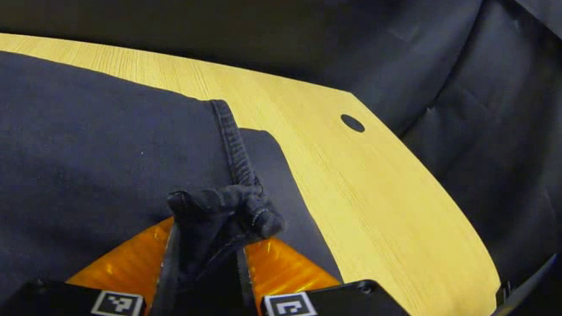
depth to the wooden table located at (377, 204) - 338 millimeters
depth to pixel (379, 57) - 597 millimeters
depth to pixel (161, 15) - 318 millimeters
